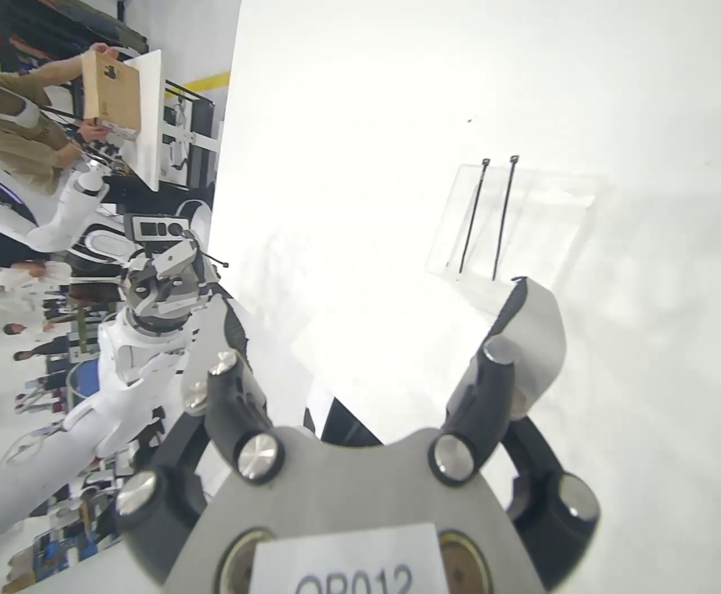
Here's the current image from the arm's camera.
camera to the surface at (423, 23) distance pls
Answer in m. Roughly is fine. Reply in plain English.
Estimated at 0.26 meters.
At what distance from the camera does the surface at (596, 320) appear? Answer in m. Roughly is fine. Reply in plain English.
The camera is 0.19 meters from the surface at (596, 320).
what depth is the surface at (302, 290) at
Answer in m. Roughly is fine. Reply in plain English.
Maybe 0.40 meters.
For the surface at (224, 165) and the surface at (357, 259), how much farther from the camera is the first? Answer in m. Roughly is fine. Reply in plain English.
0.23 meters behind.
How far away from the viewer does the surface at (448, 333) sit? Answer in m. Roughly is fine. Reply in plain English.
About 0.25 meters.
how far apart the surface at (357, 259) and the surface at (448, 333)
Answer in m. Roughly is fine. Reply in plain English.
0.14 meters
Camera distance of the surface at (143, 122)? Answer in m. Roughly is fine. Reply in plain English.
Depth: 1.25 meters.
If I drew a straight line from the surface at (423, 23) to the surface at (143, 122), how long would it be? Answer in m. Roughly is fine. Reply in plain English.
approx 1.63 meters
